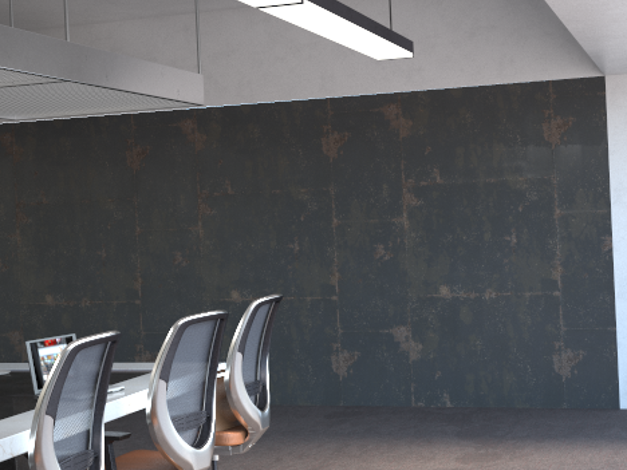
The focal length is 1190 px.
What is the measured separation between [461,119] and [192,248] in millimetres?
2557

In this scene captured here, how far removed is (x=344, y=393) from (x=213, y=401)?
434cm

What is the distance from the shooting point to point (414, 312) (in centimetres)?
960

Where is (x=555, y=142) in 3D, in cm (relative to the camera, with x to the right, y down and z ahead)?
(187, -72, 922)

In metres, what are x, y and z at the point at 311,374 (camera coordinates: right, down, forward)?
(-0.02, 1.16, 9.89)

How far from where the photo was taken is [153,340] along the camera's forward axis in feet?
33.9

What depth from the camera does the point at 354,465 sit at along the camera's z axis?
747cm

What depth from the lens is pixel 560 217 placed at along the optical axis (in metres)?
9.22

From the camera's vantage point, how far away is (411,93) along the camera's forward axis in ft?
31.3

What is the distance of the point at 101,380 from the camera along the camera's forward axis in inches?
186

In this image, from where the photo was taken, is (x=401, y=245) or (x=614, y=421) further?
(x=401, y=245)

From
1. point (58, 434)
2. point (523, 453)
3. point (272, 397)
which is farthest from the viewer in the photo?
point (272, 397)

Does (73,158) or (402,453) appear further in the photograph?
(73,158)

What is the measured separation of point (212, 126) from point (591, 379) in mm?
3734

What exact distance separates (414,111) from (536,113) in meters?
0.97

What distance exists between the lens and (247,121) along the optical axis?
32.8 ft

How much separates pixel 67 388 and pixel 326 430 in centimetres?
439

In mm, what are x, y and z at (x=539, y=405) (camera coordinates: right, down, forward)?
(1756, 1323, 9314)

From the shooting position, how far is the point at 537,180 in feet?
30.4

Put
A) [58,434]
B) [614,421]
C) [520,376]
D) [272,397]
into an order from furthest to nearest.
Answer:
[272,397] → [520,376] → [614,421] → [58,434]

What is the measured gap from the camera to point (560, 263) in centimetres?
923

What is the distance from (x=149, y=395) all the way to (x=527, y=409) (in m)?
4.76

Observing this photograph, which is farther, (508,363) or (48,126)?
(48,126)
